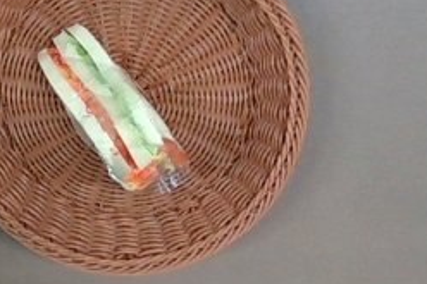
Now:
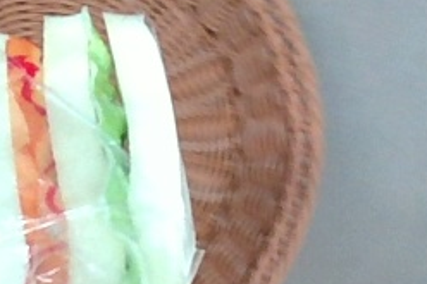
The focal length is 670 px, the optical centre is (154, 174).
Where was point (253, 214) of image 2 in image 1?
[273, 98]
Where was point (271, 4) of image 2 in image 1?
out of view
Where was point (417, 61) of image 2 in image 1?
out of view
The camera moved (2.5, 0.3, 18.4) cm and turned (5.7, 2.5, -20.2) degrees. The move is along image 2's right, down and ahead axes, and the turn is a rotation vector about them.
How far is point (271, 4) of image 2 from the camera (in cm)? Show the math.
Match in image 1: out of view, so can't triangulate
Estimated depth ≈ 33.4 cm
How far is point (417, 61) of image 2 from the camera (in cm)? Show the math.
Match in image 1: out of view, so can't triangulate
Estimated depth ≈ 39.3 cm
